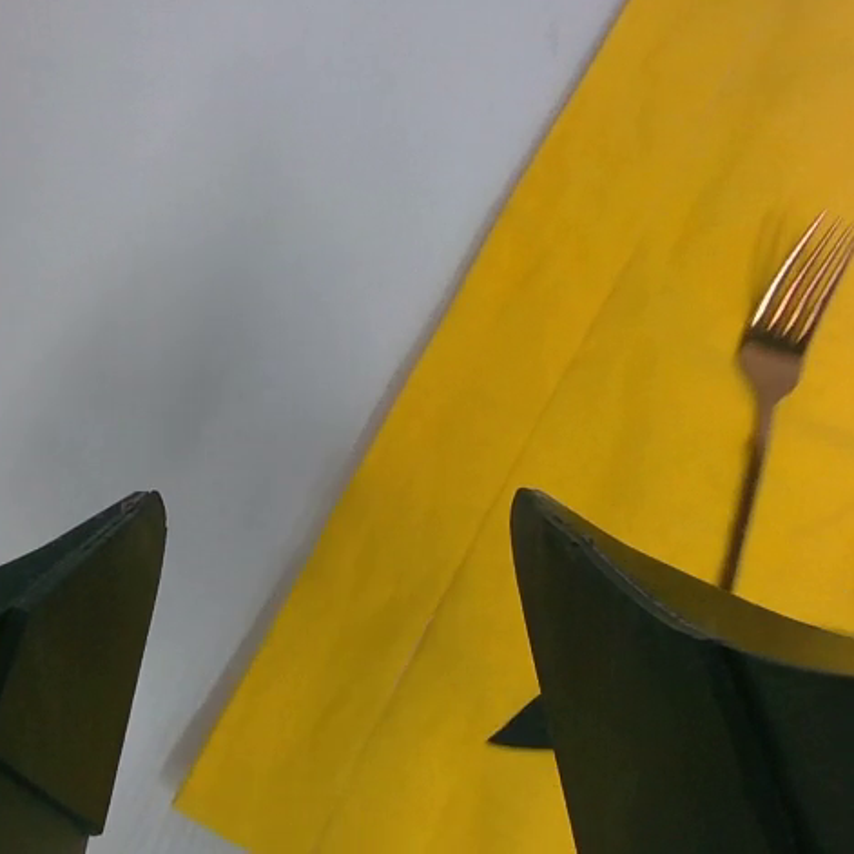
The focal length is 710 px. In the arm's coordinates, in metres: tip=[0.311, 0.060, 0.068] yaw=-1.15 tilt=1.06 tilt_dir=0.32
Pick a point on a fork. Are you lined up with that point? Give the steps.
Fork: at (766, 374)
Going straight down, the gripper lands at: (303, 521)
Gap right in the image ≈ 0.151 m
Gap up in the image ≈ 0.049 m
Image right, in the arm's axes = (cos(yaw), sin(yaw)) = (cos(-1.15), sin(-1.15)) = (0.408, -0.913)
Image up, in the arm's axes = (-sin(yaw), cos(yaw)) = (0.913, 0.408)
Move = gap right × image right + gap up × image up = 0.151 × (0.408, -0.913) + 0.049 × (0.913, 0.408) = (0.106, -0.118) m
Goal = tip + move = (0.311, 0.060) + (0.106, -0.118) = (0.417, -0.058) m
Length of the move = √(0.106² + (-0.118)²) = 0.159 m
Lined up (within 0.02 m)? 0.159 ≥ 0.02, so no
